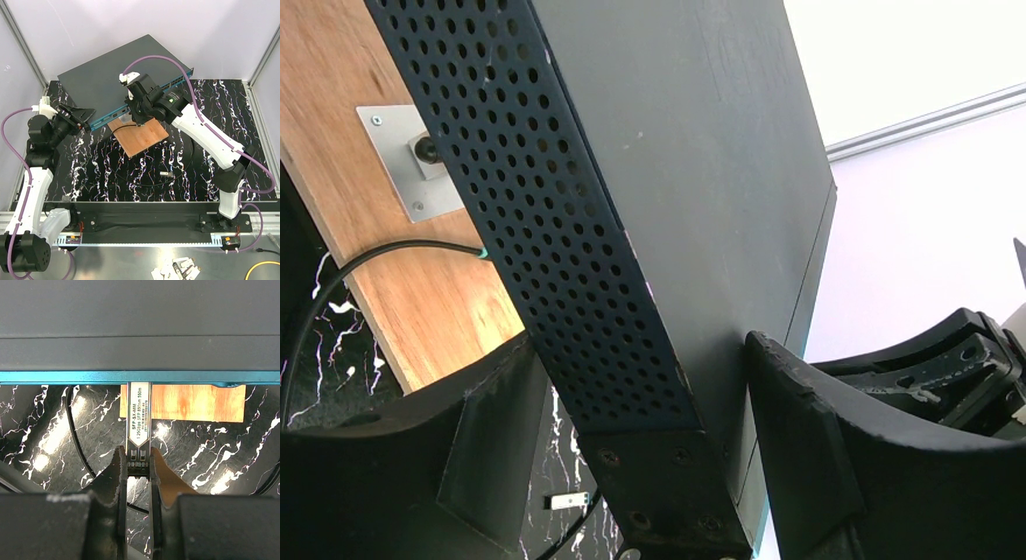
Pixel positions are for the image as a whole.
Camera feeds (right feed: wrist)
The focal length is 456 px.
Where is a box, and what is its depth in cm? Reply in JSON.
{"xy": [572, 233], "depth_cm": 10.5}
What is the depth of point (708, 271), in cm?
13.7
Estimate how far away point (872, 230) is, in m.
0.89
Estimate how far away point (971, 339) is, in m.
0.23
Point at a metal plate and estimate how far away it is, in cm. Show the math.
Position in the image: (403, 157)
Edges: (384, 106), (438, 214)
Size in the image = √((438 − 384)² + (214 − 106)²) = 121 px
True size ≈ 9.9 cm
Depth = focal length × true size / size in the image = 456 × 9.9 / 121 = 37.3 cm
